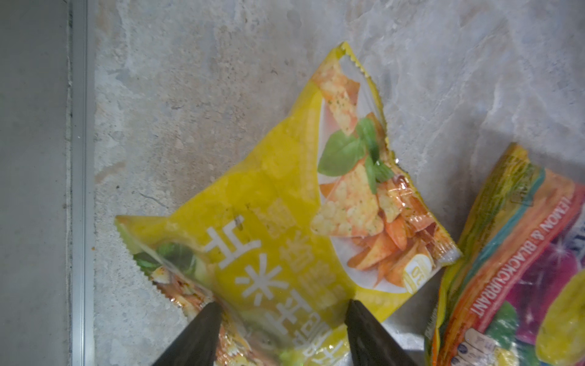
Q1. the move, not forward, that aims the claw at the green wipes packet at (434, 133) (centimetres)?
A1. I can't answer that: there isn't a green wipes packet in the photo.

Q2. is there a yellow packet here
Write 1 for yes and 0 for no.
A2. 1

